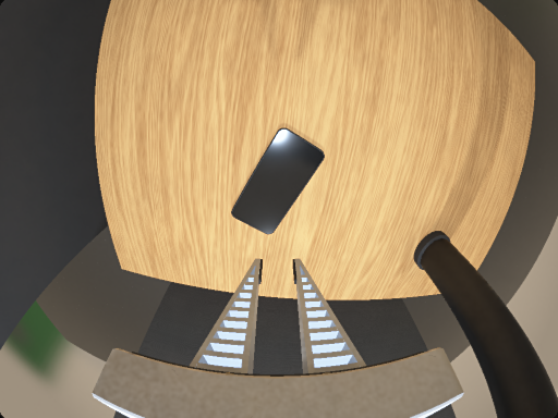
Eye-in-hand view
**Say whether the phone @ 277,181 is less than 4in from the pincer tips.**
No.

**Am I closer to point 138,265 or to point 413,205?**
Point 413,205.

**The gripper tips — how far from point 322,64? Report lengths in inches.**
10in.

